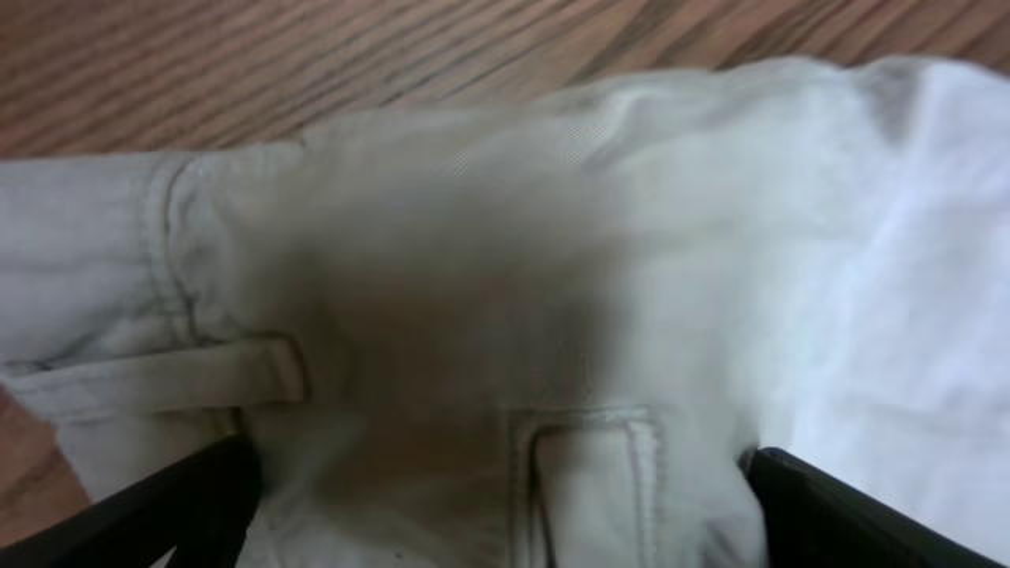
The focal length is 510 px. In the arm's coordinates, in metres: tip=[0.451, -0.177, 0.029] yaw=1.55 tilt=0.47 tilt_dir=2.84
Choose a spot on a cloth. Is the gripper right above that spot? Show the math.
Cloth: at (611, 234)
Spot straight below the gripper: (484, 417)
Offset right in the picture ≈ 0.026 m
Offset up in the picture ≈ 0.045 m
Picture right, in the arm's axes = (cos(yaw), sin(yaw)) = (cos(1.55), sin(1.55)) = (0.021, 1.000)
Picture up, in the arm's axes = (-sin(yaw), cos(yaw)) = (-1.000, 0.021)
Move = offset right · picture right + offset up · picture up = 0.026 · (0.021, 1.000) + 0.045 · (-1.000, 0.021) = (-0.044, 0.027) m
Target = tip + move = (0.451, -0.177) + (-0.044, 0.027) = (0.407, -0.150) m
Distance to move = √((-0.044)² + 0.027²) = 0.052 m
Lined up (within 0.02 m)? 0.052 ≥ 0.02, so no
